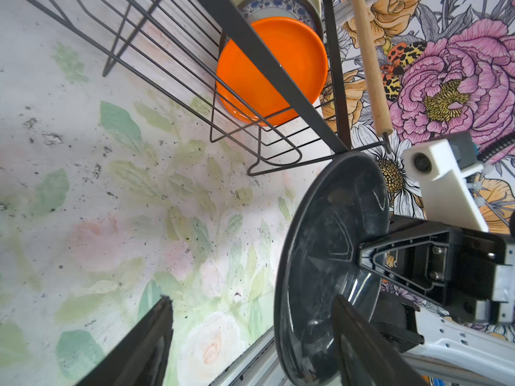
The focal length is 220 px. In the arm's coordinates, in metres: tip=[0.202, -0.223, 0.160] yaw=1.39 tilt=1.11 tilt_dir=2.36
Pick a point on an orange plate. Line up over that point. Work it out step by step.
Orange plate: at (297, 64)
Spot straight below the gripper: (117, 294)
Offset right in the image ≈ 0.123 m
Offset up in the image ≈ 0.259 m
Image right, in the arm's axes = (cos(yaw), sin(yaw)) = (cos(1.39), sin(1.39)) = (0.180, 0.984)
Image up, in the arm's axes = (-sin(yaw), cos(yaw)) = (-0.984, 0.180)
Move = offset right × image right + offset up × image up = 0.123 × (0.180, 0.984) + 0.259 × (-0.984, 0.180) = (-0.233, 0.168) m
New position = tip + move = (0.202, -0.223) + (-0.233, 0.168) = (-0.031, -0.055) m
Length of the move = √((-0.233)² + 0.168²) = 0.287 m
Lined up to begin with (within 0.02 m)? 0.287 ≥ 0.02, so no
